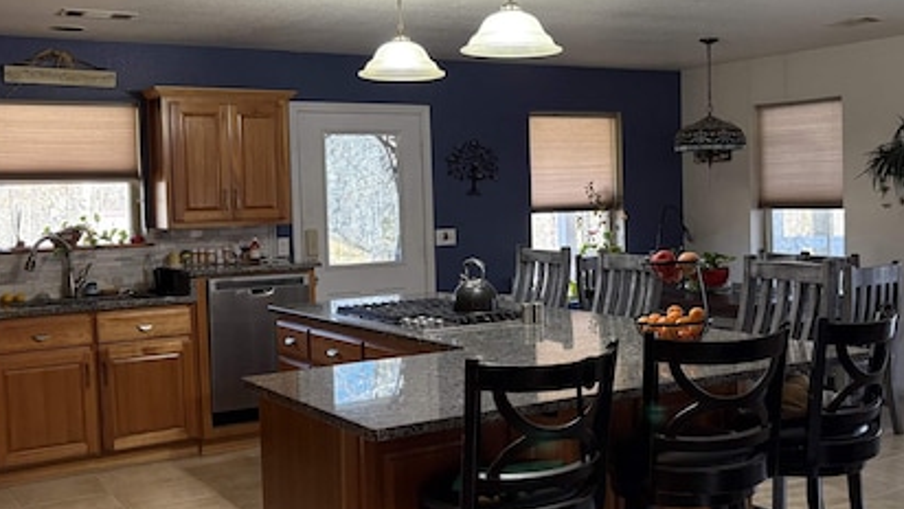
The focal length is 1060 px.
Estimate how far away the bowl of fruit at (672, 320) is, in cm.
330.7
